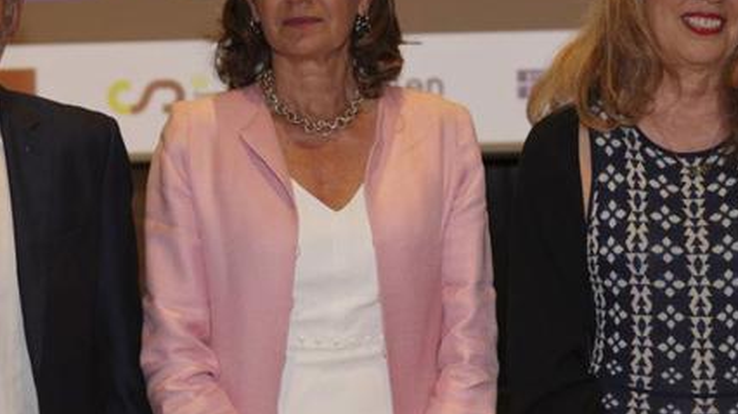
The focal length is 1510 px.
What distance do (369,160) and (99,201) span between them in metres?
0.44

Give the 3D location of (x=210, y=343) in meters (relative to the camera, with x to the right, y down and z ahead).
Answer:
(-0.25, 0.22, 2.41)

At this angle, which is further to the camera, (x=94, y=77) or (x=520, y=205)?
(x=94, y=77)

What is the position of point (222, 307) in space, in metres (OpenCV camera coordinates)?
(-0.23, 0.16, 2.38)

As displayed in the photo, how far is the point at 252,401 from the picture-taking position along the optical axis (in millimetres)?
2342

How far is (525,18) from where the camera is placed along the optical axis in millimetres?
4956

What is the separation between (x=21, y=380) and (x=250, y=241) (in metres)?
0.41

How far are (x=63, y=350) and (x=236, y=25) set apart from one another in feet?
2.04

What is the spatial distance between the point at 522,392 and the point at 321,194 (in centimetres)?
45

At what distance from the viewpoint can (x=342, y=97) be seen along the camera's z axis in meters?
2.53

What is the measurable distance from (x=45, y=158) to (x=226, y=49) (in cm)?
38

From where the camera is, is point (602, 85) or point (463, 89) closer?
point (602, 85)

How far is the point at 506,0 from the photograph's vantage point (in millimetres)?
4959

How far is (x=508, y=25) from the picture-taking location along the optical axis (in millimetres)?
4957

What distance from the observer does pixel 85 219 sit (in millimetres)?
2431

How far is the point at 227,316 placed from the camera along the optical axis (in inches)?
93.4

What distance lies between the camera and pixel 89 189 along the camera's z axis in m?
2.44

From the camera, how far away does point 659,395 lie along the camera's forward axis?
2245 mm

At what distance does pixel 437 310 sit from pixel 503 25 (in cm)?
267

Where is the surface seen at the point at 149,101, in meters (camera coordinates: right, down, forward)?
(-0.72, -0.35, 5.07)
